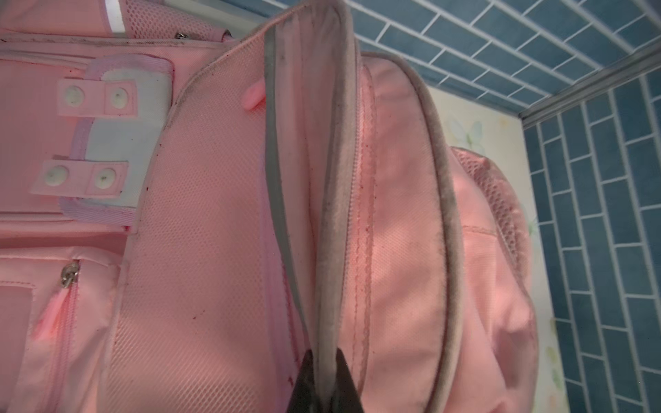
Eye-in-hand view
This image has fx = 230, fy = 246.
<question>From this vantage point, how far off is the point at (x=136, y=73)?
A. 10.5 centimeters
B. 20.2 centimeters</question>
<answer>B</answer>
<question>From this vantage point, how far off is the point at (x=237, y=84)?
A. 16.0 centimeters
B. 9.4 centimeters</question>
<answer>A</answer>
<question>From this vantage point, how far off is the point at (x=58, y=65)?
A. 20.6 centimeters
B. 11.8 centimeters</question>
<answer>A</answer>
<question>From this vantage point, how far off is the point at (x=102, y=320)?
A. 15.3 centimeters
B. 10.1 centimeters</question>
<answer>A</answer>
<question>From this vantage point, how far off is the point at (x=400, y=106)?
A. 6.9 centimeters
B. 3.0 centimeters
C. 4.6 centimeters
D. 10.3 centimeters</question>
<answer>D</answer>
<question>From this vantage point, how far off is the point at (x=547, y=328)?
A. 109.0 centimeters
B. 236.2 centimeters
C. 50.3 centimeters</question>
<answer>C</answer>
